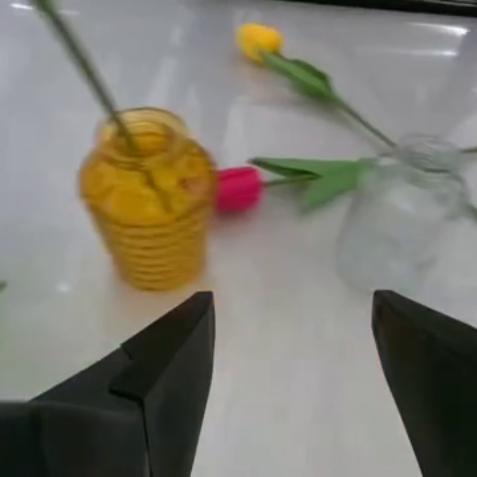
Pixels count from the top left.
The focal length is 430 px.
The width of the yellow vase is 0.068 m.
The yellow vase is at a depth of 0.214 m.
